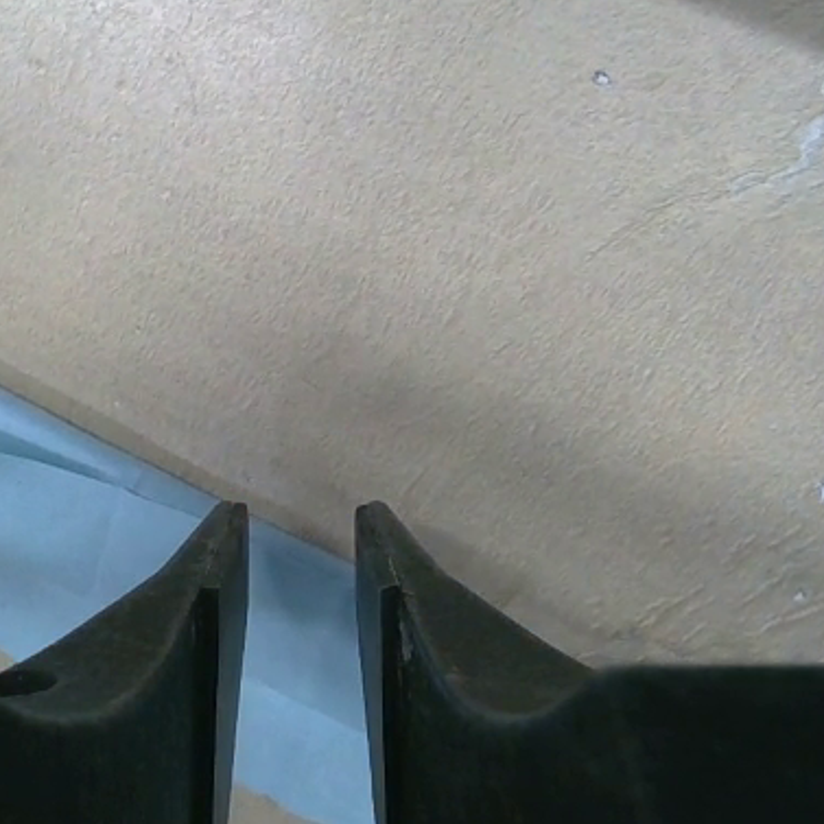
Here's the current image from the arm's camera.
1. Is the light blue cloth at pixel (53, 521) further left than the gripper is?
yep
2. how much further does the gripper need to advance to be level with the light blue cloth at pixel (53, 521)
Approximately 0.015 m.
